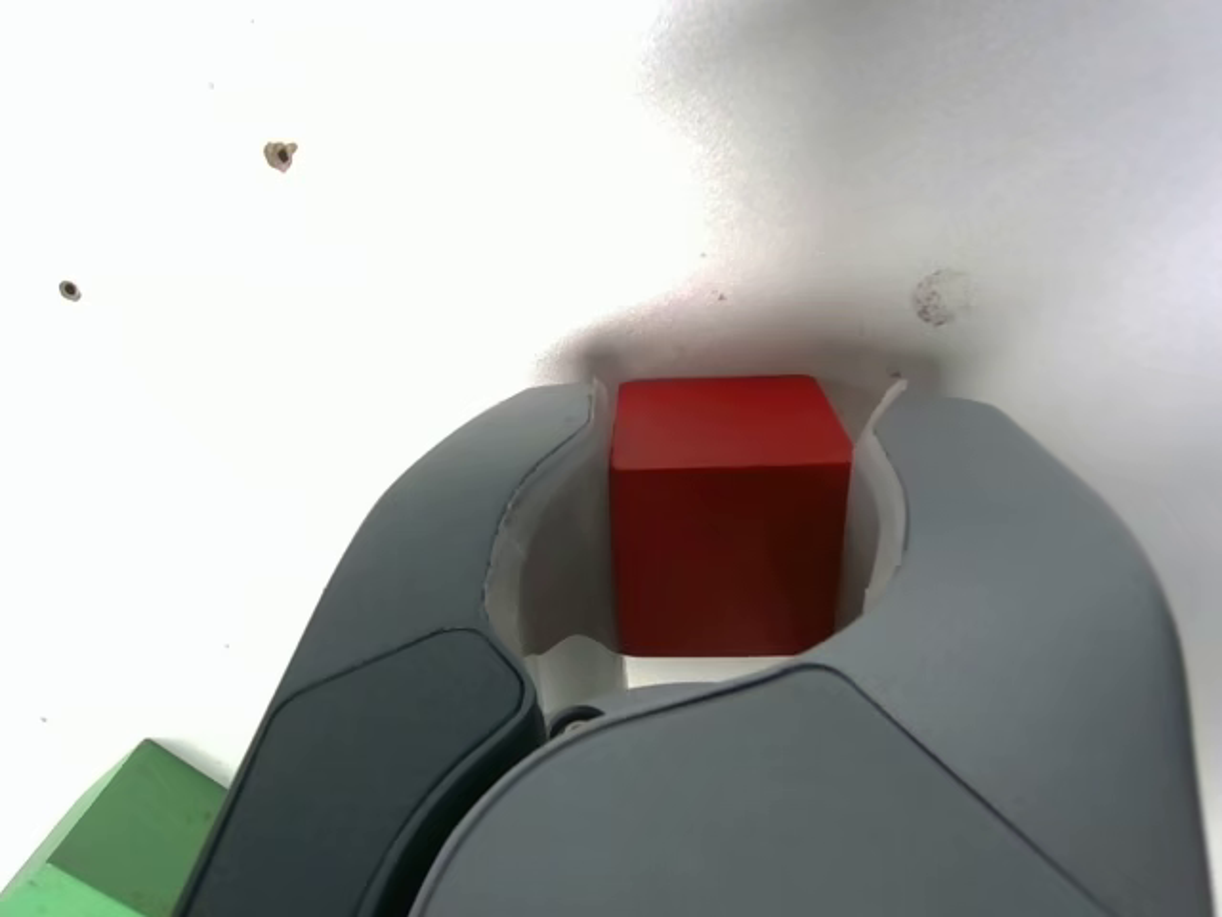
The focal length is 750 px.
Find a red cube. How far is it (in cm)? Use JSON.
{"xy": [728, 467], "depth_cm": 11.3}
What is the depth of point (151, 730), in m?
0.22
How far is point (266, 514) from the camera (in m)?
0.18
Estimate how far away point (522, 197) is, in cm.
13.9
